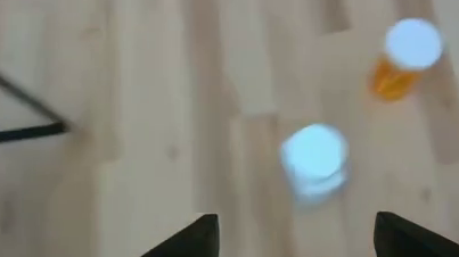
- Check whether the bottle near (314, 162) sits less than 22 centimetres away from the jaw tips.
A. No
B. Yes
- B.
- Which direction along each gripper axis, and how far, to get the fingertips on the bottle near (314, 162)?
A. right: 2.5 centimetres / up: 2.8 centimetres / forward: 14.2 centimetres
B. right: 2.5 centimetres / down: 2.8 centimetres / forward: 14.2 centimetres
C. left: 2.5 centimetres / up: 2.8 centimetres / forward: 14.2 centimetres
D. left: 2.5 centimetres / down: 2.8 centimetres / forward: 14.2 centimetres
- B.
